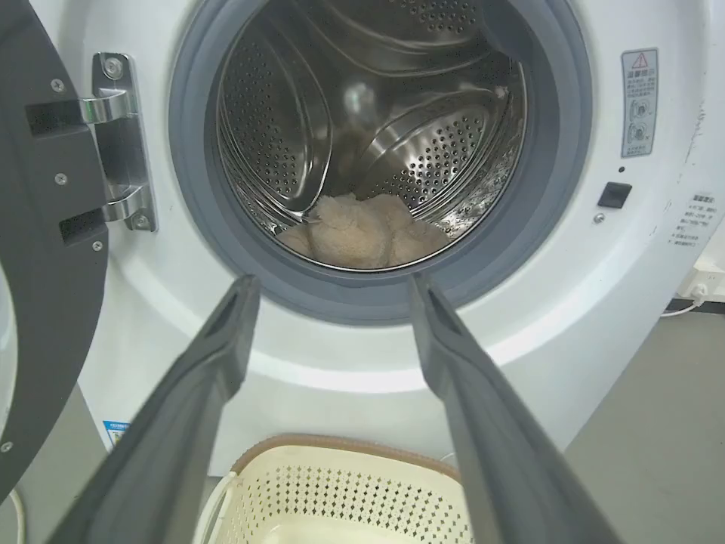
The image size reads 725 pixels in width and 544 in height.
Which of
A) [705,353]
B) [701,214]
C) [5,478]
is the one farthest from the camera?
[705,353]

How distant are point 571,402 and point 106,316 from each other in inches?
20.26

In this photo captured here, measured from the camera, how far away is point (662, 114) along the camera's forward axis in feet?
0.940

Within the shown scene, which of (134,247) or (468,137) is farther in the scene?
(468,137)

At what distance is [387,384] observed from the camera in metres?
0.420

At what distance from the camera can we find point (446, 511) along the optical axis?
45.5cm

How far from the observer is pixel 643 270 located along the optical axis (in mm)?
341

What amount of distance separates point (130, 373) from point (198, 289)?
0.451 feet

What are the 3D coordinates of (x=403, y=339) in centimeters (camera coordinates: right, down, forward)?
(4.3, 7.4, 40.4)

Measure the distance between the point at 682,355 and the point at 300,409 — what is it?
98.8 centimetres

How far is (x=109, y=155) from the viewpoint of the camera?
11.08 inches

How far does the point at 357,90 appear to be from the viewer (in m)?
0.583

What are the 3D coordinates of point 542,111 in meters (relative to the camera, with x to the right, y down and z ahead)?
(0.144, -0.129, 0.295)

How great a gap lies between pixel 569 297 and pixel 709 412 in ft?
2.323

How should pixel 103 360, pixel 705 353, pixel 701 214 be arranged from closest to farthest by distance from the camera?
pixel 701 214
pixel 103 360
pixel 705 353

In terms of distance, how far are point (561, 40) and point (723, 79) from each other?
0.122m

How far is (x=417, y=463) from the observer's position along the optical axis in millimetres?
449

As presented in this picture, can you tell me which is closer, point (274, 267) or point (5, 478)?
point (5, 478)

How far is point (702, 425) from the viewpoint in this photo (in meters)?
0.744

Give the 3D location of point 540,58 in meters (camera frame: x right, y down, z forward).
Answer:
(0.130, -0.157, 0.267)

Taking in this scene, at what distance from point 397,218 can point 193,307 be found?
1.173 ft

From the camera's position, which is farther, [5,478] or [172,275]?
[172,275]

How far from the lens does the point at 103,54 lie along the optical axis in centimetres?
24.6
